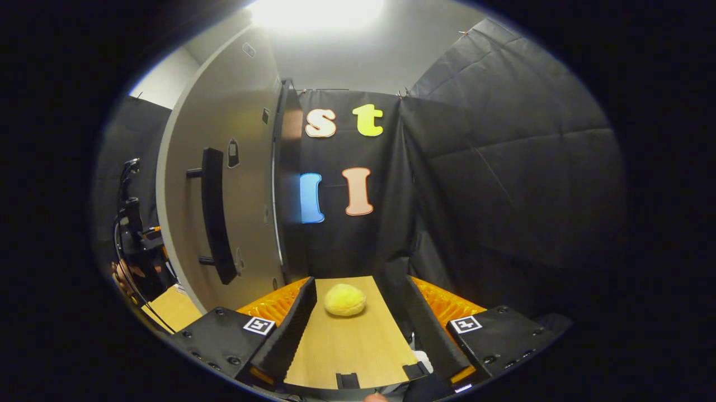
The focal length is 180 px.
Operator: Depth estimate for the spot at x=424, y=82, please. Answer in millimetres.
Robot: It's about 695 mm away.
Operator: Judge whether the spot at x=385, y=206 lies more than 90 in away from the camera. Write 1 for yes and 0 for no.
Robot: 0
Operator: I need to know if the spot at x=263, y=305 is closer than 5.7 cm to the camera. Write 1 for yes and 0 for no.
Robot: 0
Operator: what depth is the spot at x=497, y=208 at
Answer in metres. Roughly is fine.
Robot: Around 0.44 m.
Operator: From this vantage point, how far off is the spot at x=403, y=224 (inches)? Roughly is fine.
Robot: It's 41 in away.
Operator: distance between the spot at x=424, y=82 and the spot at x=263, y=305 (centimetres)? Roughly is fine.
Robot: Just about 111 cm.
